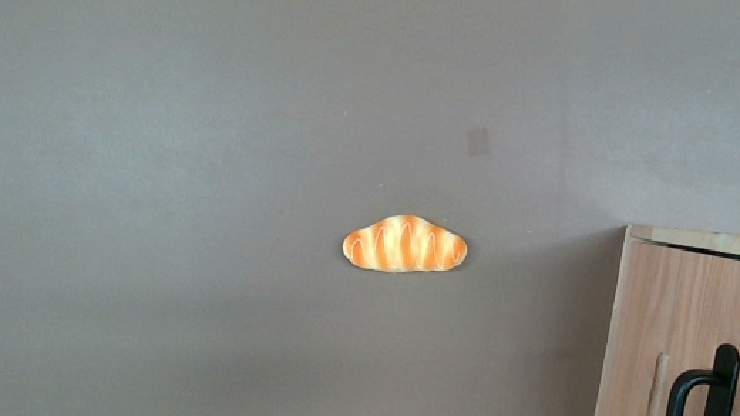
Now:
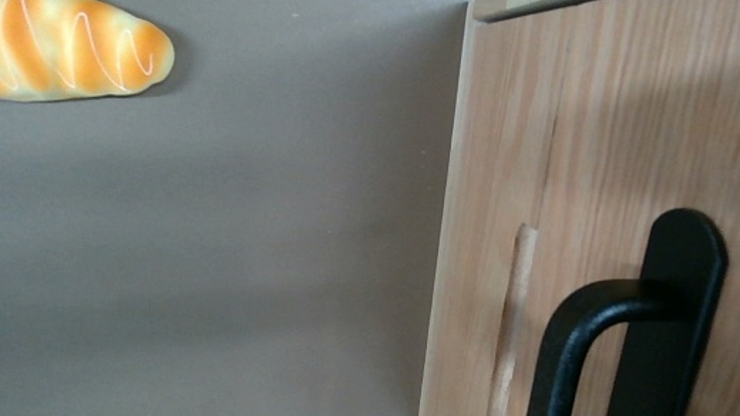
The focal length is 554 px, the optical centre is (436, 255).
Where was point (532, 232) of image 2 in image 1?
[666, 357]
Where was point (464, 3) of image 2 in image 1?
[624, 226]
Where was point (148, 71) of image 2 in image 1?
[456, 260]
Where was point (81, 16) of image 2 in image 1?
[431, 234]
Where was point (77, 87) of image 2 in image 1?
[421, 267]
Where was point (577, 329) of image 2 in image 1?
[684, 384]
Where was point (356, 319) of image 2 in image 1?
[546, 412]
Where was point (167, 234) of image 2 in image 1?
[444, 346]
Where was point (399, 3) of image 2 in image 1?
[586, 226]
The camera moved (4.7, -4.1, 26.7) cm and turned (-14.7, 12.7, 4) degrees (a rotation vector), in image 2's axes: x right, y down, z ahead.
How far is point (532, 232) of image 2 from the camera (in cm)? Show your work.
Same point in image 1: (666, 357)
Lens distortion: small
Corrected for the turn = (666, 357) rotated by (14.7, -12.7, -4) degrees = (531, 200)
Parallax in y = 200 - 232 = -32 px
Pixels from centre = 200 - 255 = -55 px
Depth = (focal length * move down - pixels from centre * move ahead) / parallax = (554 * (-4.1) - (-55) * 26.7) / (-32) = (-2271.4 - (-1468.5)) / (-32) = -802.9 / (-32) = 25.1 cm
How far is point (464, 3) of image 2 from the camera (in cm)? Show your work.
Same point in image 1: (624, 226)
Lens distortion: small
Corrected for the turn = (624, 226) rotated by (14.7, -12.7, -4) degrees = (493, 74)
Parallax in y = 74 - 3 = 71 px
Pixels from centre = 74 - 255 = -181 px
Depth = (focal length * move down - pixels from centre * move ahead) / parallax = (554 * (-4.1) - (-181) * 26.7) / 71 = (-2271.4 - (-4832.7)) / 71 = 2561.3 / 71 = 36.1 cm
